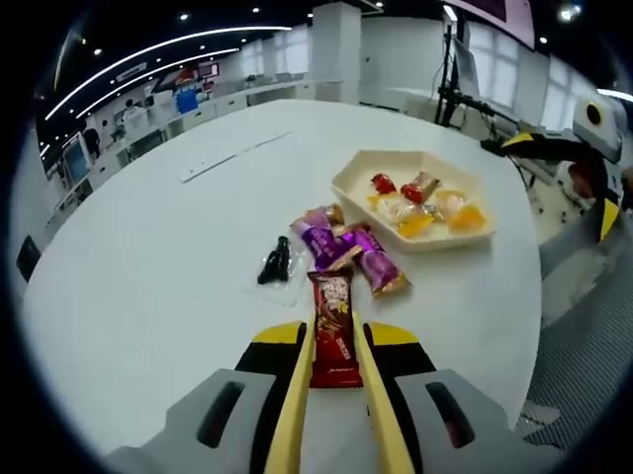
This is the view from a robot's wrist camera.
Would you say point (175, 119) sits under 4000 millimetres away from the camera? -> yes
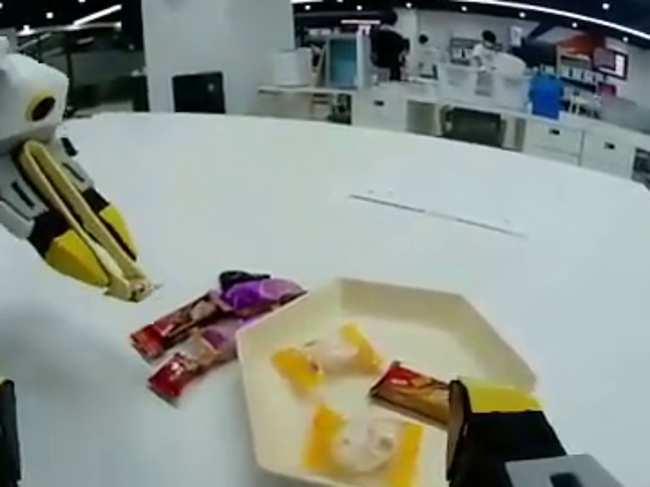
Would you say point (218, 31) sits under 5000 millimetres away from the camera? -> yes
